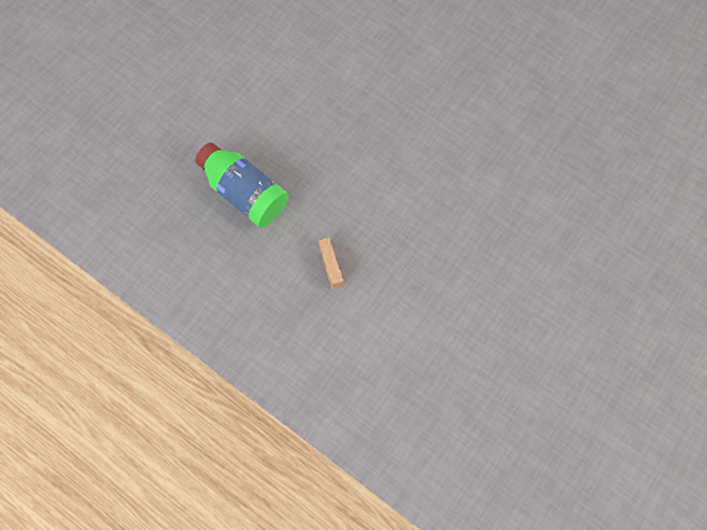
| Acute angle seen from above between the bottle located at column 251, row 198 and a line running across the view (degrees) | 40 |
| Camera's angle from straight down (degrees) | 16 |
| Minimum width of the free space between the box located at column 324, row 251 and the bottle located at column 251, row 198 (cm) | 5.9 |
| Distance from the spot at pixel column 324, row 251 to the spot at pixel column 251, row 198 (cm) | 9.6 |
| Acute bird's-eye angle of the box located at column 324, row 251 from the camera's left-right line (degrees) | 72 |
